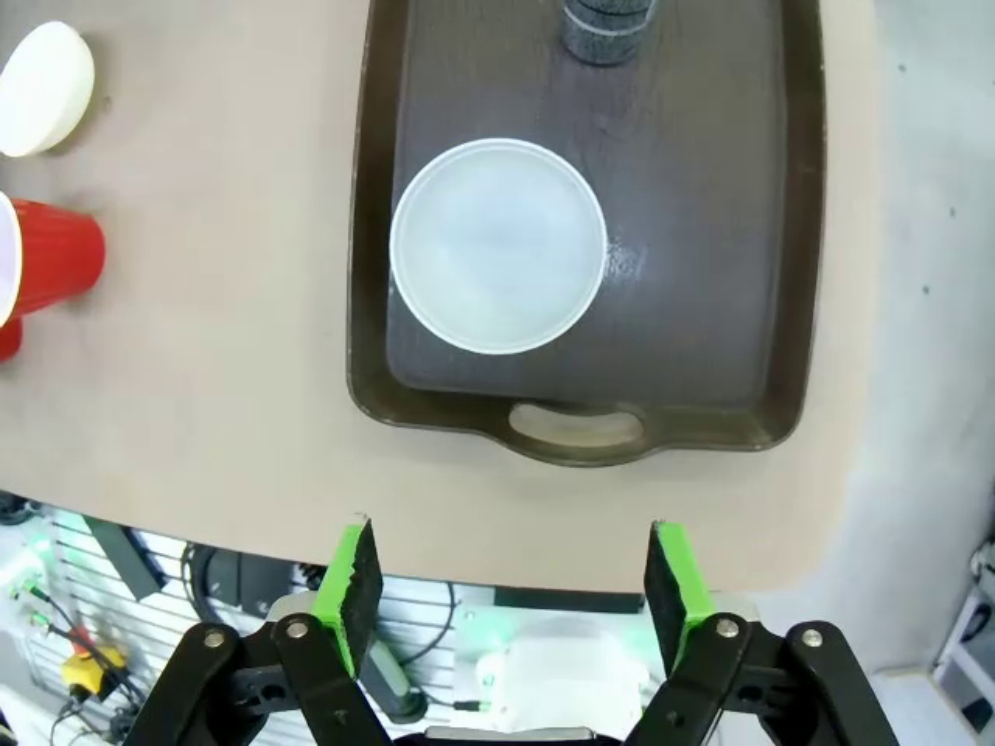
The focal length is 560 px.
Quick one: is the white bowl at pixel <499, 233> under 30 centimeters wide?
yep

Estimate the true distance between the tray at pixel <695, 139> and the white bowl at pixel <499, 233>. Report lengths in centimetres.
13.8

